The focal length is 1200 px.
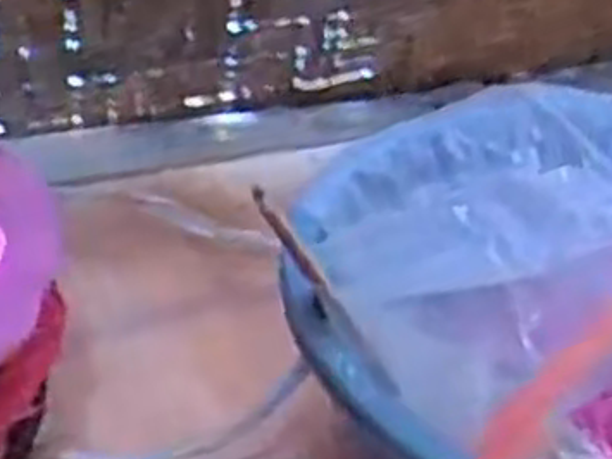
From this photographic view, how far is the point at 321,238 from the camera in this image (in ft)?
2.094

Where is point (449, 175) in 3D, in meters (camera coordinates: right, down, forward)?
(0.084, -0.032, 0.718)

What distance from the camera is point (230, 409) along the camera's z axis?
740mm

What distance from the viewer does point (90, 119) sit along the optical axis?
1.139 meters

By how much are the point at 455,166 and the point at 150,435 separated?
9.60 inches

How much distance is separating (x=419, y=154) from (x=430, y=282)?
0.352 ft

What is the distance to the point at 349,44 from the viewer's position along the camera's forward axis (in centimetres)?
121.7

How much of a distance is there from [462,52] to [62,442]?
2.410 ft

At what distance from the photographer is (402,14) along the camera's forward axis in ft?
4.027

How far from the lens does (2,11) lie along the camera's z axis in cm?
106.5

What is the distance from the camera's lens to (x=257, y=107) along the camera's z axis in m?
1.186

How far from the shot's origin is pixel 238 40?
3.760 feet

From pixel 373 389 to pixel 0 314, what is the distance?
0.718 feet

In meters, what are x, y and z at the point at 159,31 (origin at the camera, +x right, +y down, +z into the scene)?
(-0.138, -0.185, 1.124)

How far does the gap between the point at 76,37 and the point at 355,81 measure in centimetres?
30.3

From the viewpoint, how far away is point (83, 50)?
1104 mm

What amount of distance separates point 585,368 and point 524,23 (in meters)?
0.724

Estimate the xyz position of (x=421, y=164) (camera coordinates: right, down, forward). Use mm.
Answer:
(68, -38, 719)
